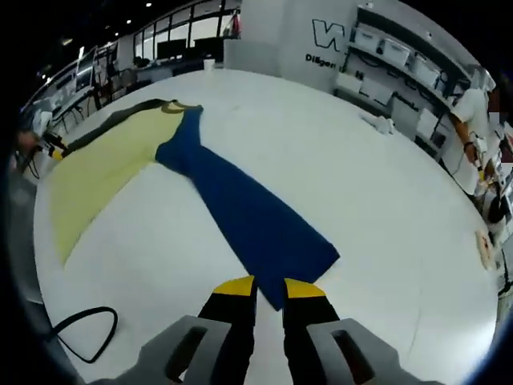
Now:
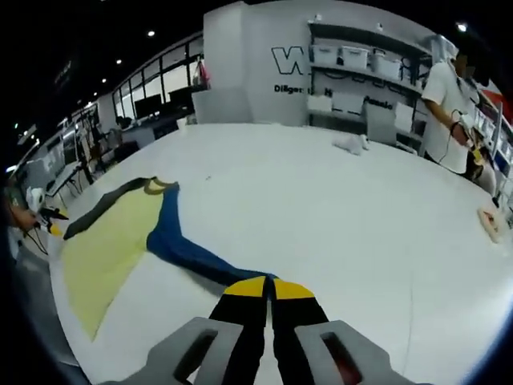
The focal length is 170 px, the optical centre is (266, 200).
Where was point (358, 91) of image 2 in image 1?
[389, 84]
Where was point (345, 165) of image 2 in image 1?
[371, 136]
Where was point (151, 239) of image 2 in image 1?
[162, 151]
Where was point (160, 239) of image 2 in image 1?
[173, 151]
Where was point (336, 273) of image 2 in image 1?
[364, 221]
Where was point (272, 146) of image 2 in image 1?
[303, 99]
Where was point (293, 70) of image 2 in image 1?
[330, 45]
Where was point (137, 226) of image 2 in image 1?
[147, 138]
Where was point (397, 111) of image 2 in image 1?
[423, 115]
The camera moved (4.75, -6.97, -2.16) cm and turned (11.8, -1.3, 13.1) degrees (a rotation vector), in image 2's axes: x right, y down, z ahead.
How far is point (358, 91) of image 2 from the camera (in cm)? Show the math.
Same point in image 1: (389, 84)
Lens distortion: too large to triangulate
Depth ~ 169.8 cm
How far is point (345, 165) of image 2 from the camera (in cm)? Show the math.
Same point in image 1: (371, 136)
Lens distortion: too large to triangulate
Depth ~ 48.7 cm
